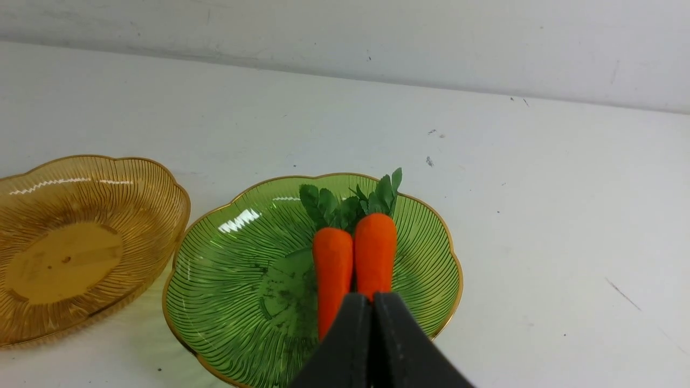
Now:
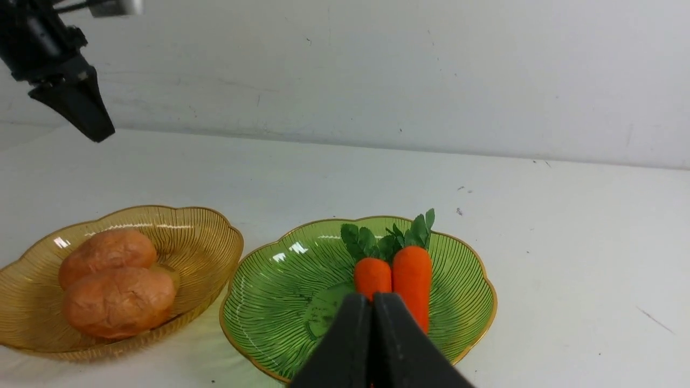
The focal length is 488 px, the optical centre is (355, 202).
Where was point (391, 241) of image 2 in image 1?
[353, 204]
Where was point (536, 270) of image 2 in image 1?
[505, 234]
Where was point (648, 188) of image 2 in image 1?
[628, 134]
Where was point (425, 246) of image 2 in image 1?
[390, 211]
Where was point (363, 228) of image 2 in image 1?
[324, 190]
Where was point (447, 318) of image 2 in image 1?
[411, 293]
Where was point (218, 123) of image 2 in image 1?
[164, 43]
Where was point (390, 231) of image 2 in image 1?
[353, 192]
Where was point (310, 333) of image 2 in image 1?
[265, 311]
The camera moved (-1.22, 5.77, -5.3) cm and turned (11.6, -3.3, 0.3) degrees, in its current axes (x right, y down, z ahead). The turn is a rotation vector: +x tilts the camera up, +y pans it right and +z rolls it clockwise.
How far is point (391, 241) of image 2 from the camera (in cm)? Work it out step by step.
Match in image 1: (353, 204)
Lens distortion: small
With the camera's turn undone = (353, 204) rotated by (-11.6, 3.3, -0.3) degrees = (382, 304)
Disparity in y = 304 - 241 = 63 px
Pixels from centre = 304 - 202 = 102 px
Depth = (focal length * move down - pixels from centre * move ahead) / disparity = (488 * 5.77 - 102 * (-5.3)) / 63 = (2815.76 - (-540.6)) / 63 = 3356.36 / 63 = 53.3 cm
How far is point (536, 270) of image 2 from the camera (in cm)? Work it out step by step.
Match in image 1: (505, 234)
Lens distortion: small
With the camera's turn undone = (505, 234) rotated by (-11.6, 3.3, -0.3) degrees = (543, 337)
Disparity in y = 337 - 270 = 67 px
Pixels from centre = 337 - 202 = 135 px
Depth = (focal length * move down - pixels from centre * move ahead) / disparity = (488 * 5.77 - 135 * (-5.3)) / 67 = (2815.76 - (-715.5)) / 67 = 3531.26 / 67 = 52.7 cm
